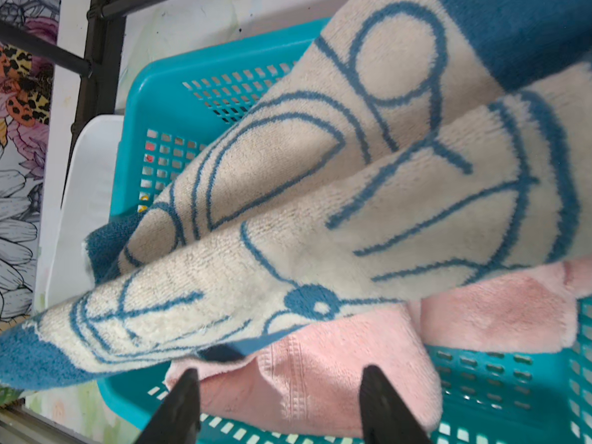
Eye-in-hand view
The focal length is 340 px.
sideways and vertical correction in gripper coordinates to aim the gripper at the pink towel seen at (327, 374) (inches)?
In gripper coordinates, pointing the fingers straight at the pink towel seen at (327, 374) calls for a shift of 1.3 in to the right and 4.9 in down.
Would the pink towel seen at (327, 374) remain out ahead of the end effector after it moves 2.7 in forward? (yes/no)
Yes
